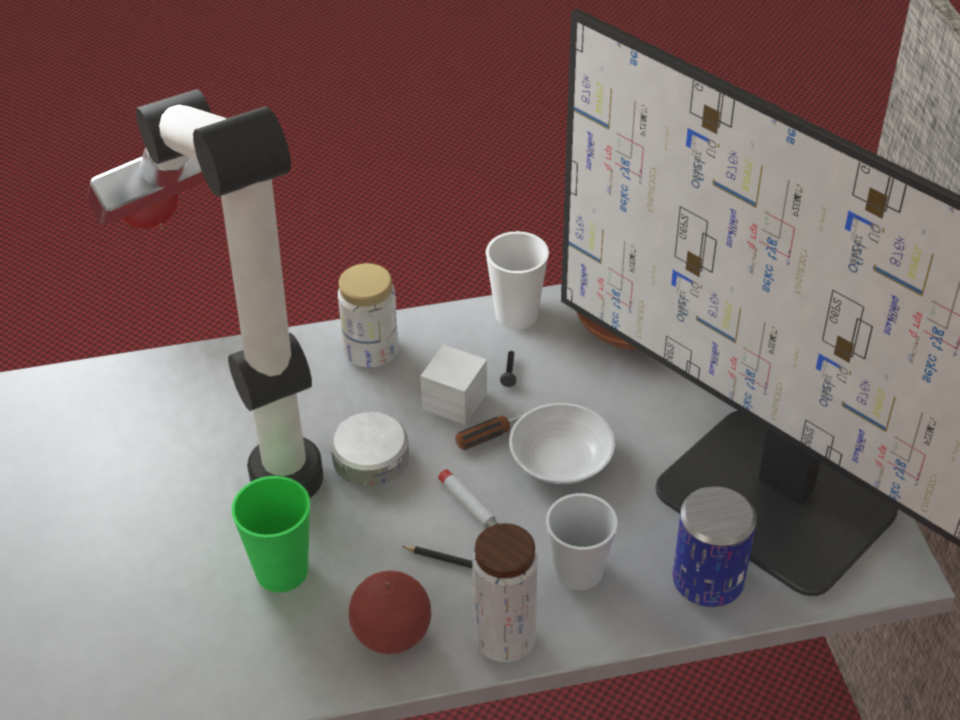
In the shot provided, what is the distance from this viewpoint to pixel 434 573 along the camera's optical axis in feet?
5.20

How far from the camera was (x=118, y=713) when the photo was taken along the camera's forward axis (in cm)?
147.1

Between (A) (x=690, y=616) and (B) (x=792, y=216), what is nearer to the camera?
(B) (x=792, y=216)

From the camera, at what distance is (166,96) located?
3.35m

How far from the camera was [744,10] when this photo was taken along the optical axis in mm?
3559

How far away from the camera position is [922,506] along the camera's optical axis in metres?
1.48

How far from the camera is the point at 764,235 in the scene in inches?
56.21

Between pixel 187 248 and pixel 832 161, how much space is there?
1.89 meters

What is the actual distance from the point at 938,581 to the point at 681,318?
1.238ft

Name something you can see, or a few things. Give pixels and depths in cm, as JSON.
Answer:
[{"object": "bowl", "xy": [562, 443], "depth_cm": 170.2}, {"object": "can", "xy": [713, 546], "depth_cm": 147.5}]

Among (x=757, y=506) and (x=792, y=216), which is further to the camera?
(x=757, y=506)

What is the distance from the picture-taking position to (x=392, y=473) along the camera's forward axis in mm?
1660

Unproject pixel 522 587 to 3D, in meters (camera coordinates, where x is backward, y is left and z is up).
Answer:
(-1.419, -0.040, -0.212)

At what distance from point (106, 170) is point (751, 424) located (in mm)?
1872

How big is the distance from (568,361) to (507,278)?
124 mm

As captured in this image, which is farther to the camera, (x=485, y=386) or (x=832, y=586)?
(x=485, y=386)

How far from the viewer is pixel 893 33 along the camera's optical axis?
348.5cm

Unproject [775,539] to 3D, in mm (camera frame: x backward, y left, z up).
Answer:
(-1597, -309, -188)
